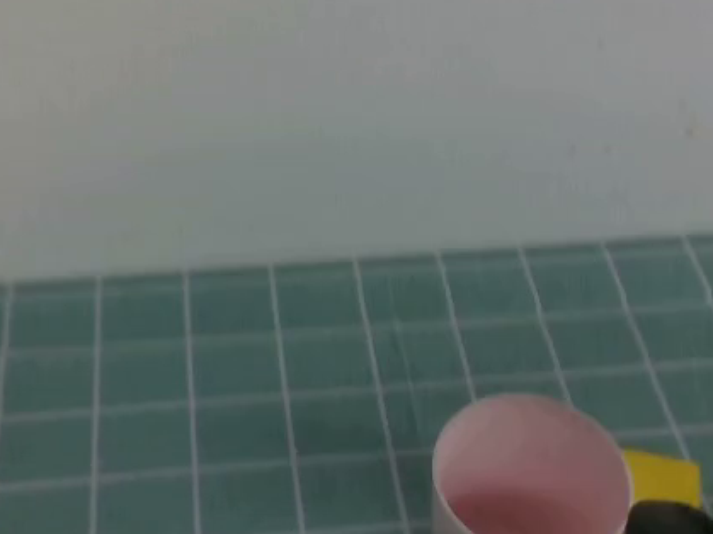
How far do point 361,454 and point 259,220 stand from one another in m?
0.148

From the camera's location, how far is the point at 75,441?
1.674 ft

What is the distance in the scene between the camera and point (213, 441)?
0.516 m

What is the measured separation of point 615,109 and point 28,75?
299mm

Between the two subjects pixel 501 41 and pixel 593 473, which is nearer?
pixel 593 473

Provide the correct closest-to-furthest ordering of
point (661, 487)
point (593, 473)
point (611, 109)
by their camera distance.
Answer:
point (593, 473) → point (661, 487) → point (611, 109)

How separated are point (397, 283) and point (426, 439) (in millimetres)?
108

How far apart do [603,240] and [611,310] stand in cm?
5.6

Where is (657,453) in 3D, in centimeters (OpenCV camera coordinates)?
(15.2, 9.5, 52.9)

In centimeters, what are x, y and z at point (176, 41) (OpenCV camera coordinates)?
(-8.4, -10.4, 48.3)

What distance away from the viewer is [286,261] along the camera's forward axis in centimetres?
60.4

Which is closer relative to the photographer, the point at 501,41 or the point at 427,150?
the point at 501,41

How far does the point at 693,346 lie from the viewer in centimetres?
58.0

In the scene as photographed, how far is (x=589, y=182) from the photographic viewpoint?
0.598 m

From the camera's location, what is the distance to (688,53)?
53.8 cm

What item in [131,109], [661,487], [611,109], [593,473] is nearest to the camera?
[593,473]

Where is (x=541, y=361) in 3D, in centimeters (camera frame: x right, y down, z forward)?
(10.1, 5.2, 56.5)

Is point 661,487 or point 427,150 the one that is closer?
point 661,487

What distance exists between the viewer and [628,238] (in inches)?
24.96

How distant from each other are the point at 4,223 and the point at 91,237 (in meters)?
0.046

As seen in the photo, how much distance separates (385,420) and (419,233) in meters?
0.127

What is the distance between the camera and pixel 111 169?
53.4 cm

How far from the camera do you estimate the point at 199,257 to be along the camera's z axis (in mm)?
594
